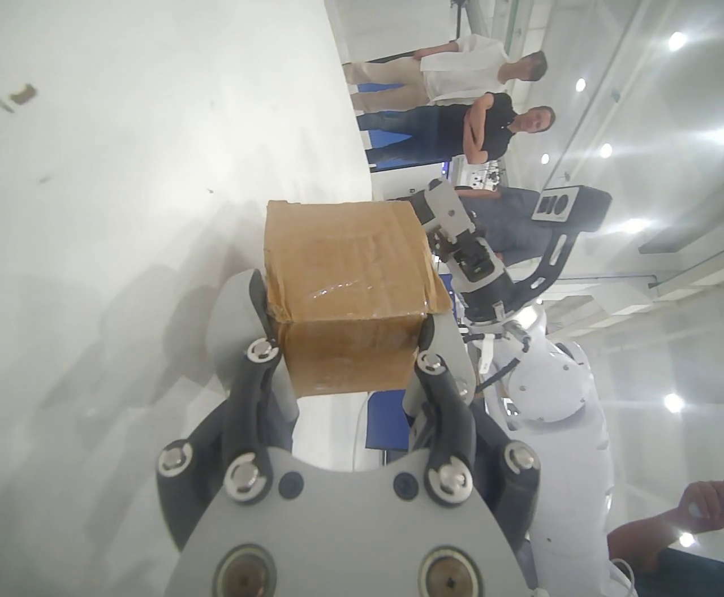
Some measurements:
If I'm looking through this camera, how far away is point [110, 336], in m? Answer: Looks like 0.09 m.
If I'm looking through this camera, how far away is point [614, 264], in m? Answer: Looks like 4.91 m.
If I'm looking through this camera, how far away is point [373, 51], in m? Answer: Looks like 2.46 m.
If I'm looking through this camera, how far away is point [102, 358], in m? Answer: Looks like 0.09 m.
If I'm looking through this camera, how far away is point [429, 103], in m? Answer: Looks like 2.01 m.
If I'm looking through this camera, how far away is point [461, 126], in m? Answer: Looks like 1.90 m.
